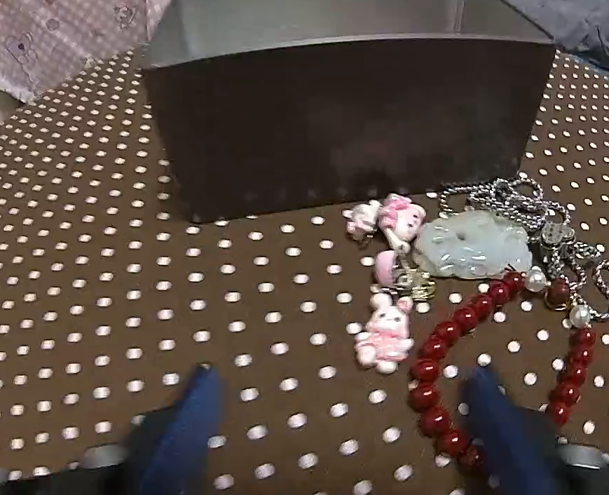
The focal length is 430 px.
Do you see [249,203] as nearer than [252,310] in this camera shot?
No

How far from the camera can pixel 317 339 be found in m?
0.132

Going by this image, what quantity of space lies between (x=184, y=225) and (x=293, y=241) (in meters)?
0.045

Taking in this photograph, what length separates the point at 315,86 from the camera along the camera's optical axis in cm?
12.8

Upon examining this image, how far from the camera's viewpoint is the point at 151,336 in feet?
0.441

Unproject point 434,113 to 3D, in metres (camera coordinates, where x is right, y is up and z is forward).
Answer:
(0.045, 0.047, 0.141)

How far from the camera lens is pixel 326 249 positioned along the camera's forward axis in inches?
6.05

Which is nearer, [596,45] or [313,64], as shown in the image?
[313,64]

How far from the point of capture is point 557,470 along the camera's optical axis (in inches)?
2.47

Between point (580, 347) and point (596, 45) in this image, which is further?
point (596, 45)

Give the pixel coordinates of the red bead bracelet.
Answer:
(441, 351)

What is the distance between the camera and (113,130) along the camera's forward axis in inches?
8.49

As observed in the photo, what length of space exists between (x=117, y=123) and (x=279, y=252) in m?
0.137

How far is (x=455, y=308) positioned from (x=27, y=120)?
0.278m

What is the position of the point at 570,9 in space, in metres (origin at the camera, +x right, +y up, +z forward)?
(0.707, 0.668, 0.890)

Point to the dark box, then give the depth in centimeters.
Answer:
[343, 109], 13.6 centimeters

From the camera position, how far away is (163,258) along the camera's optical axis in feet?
0.514

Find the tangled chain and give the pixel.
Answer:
[546, 228]

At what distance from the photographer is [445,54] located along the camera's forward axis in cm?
12.3
